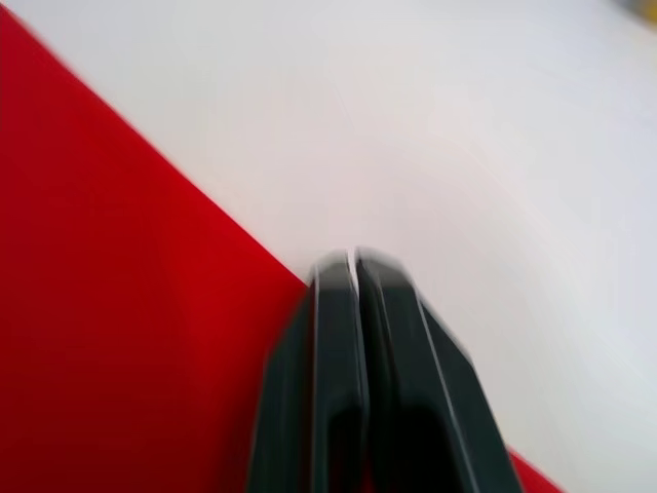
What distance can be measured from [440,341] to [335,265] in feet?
0.08

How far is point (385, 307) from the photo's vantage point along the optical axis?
6.6 cm

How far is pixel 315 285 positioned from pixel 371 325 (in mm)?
13

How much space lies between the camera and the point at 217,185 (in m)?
0.10

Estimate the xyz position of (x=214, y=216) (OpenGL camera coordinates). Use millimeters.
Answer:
(-30, 7, -104)

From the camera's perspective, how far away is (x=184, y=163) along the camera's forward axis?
0.10m

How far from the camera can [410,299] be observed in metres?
0.07

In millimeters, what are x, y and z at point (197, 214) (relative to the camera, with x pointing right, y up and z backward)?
(-34, 7, -103)

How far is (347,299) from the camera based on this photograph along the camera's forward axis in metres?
0.07

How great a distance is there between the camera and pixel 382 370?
61mm

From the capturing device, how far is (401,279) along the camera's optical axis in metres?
0.07

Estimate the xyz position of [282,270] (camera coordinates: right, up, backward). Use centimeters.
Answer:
(-1.1, -0.7, -9.9)

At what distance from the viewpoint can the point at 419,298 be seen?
70mm

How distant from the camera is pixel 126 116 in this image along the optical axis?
0.11 metres
